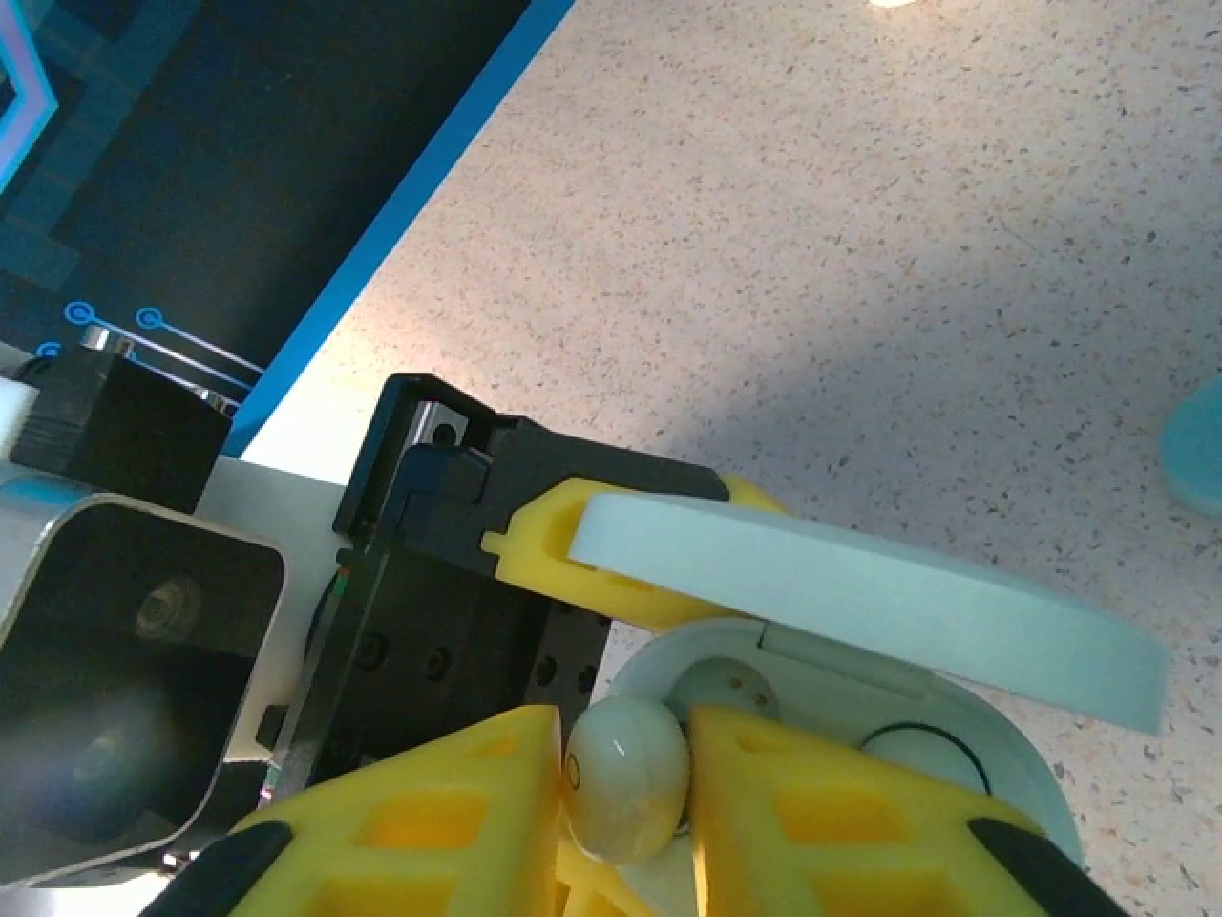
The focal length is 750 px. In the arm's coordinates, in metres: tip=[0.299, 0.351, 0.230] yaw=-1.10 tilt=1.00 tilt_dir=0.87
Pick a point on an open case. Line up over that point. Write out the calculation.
Open case: at (860, 593)
Where the gripper would land: (624, 744)
Offset right in the image ~ 0.036 m
Offset up in the image ~ 0.009 m
Image right, in the arm's axes = (cos(yaw), sin(yaw)) = (cos(-1.10), sin(-1.10)) = (0.454, -0.891)
Image up, in the arm's axes = (-sin(yaw), cos(yaw)) = (0.891, 0.454)
Move = offset right * image right + offset up * image up = 0.036 * (0.454, -0.891) + 0.009 * (0.891, 0.454) = (0.024, -0.028) m
Goal = tip + move = (0.299, 0.351) + (0.024, -0.028) = (0.323, 0.323) m
Length of the move = sqrt(0.024**2 + (-0.028)**2) = 0.037 m
Already lined up (within 0.02 m)? 0.037 >= 0.02, so no
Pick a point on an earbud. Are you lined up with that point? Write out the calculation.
Earbud: at (627, 780)
Where the gripper would land: (624, 744)
Offset right in the image ~ 0.004 m
Offset up in the image ~ -0.005 m
Image right, in the arm's axes = (cos(yaw), sin(yaw)) = (cos(-1.10), sin(-1.10)) = (0.454, -0.891)
Image up, in the arm's axes = (-sin(yaw), cos(yaw)) = (0.891, 0.454)
Move = offset right * image right + offset up * image up = 0.004 * (0.454, -0.891) + (-0.005) * (0.891, 0.454) = (-0.003, -0.006) m
Goal = tip + move = (0.299, 0.351) + (-0.003, -0.006) = (0.296, 0.345) m
Length of the move = sqrt((-0.003)**2 + (-0.006)**2) = 0.007 m
Lined up (within 0.02 m)? 0.007 < 0.02, so yes
